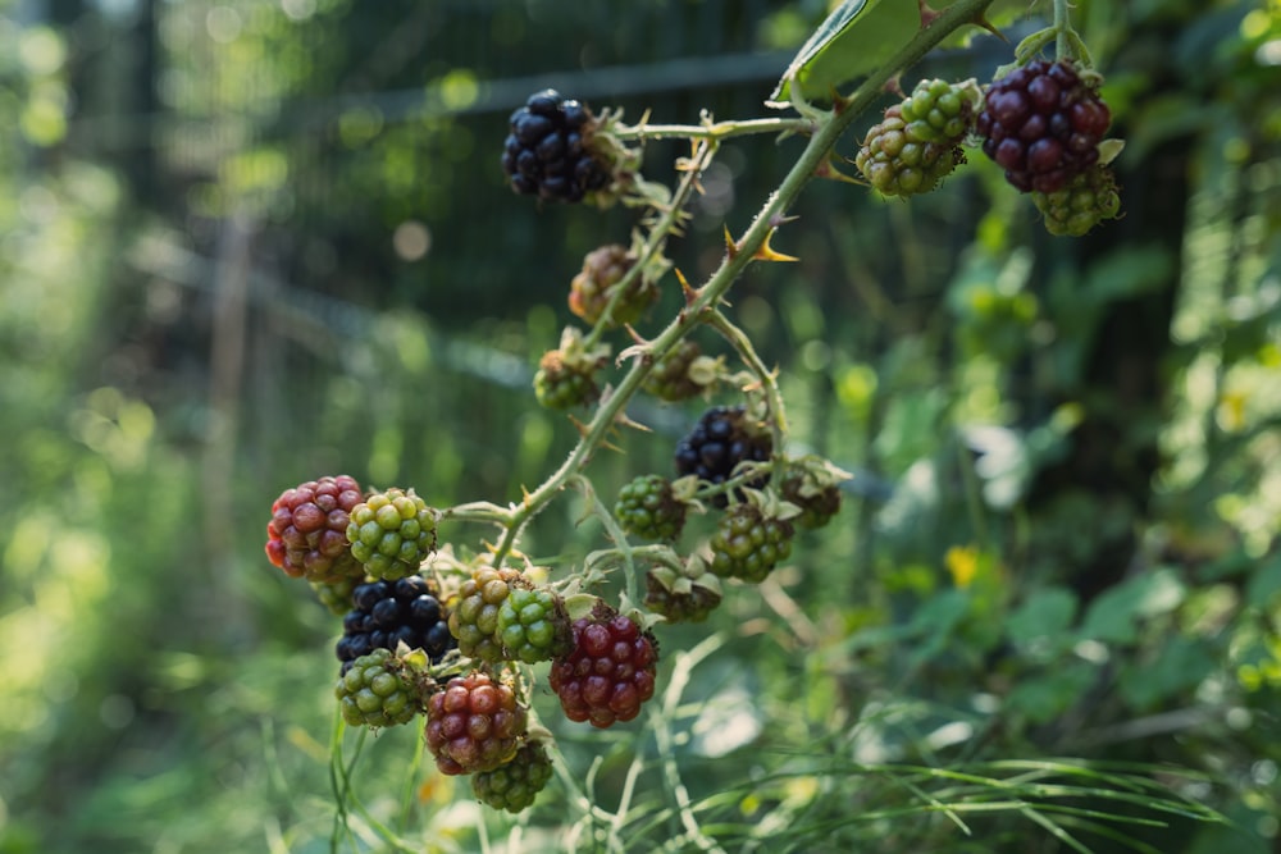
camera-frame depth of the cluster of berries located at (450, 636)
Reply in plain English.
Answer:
The camera sees the cluster of berries located at (450, 636) at a depth of 281 mm.
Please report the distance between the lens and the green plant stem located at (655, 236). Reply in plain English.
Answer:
The green plant stem located at (655, 236) is at a depth of 296 mm.
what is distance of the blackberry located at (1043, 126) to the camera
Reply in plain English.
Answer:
The distance between the lens and the blackberry located at (1043, 126) is 239 mm.
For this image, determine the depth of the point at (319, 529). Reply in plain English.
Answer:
From the lens, the point at (319, 529) is about 268 mm away.
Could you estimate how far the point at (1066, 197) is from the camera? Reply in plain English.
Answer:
The point at (1066, 197) lies at roughly 247 mm from the camera.
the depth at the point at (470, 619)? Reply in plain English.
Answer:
The point at (470, 619) is at a depth of 261 mm.
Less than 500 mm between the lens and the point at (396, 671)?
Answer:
Yes
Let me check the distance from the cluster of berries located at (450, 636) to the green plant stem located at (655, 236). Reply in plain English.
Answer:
Straight-line distance, the cluster of berries located at (450, 636) to the green plant stem located at (655, 236): 73 mm.
